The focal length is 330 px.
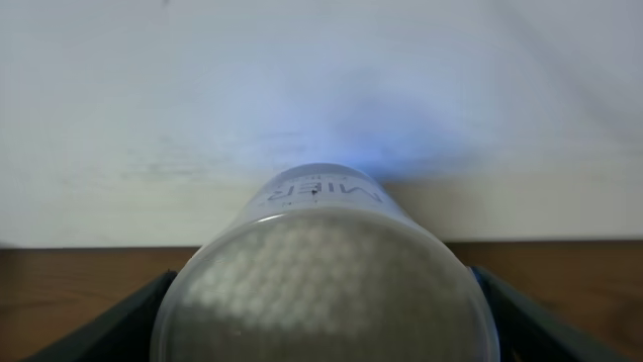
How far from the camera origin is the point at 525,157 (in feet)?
0.865

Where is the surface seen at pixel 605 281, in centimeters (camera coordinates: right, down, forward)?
(29.7, 10.5, 34.3)

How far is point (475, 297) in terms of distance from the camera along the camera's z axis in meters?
0.071

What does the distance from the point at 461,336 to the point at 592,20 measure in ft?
0.652

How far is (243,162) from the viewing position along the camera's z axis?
28.2 centimetres

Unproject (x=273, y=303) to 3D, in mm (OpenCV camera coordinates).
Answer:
(-10, 26, 69)

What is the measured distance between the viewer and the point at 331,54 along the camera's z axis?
0.645ft

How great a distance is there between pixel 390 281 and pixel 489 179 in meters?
0.256

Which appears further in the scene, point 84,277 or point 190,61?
point 84,277

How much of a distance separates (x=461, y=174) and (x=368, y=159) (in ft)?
0.274

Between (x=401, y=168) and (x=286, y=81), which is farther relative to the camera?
(x=401, y=168)

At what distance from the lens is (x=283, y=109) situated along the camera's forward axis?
233mm

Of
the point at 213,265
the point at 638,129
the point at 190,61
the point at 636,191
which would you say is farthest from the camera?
the point at 636,191

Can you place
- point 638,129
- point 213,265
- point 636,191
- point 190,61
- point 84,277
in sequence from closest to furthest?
1. point 213,265
2. point 190,61
3. point 638,129
4. point 636,191
5. point 84,277

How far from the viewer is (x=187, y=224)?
37.0cm

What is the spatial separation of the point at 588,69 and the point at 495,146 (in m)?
0.074

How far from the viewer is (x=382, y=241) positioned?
0.068 metres

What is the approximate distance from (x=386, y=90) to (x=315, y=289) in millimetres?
176

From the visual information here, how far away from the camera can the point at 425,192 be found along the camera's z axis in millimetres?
306

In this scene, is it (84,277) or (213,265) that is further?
(84,277)

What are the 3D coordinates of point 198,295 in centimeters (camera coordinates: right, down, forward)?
(-2.6, 2.5, 7.0)

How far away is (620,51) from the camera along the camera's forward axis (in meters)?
0.190

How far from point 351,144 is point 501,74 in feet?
0.364
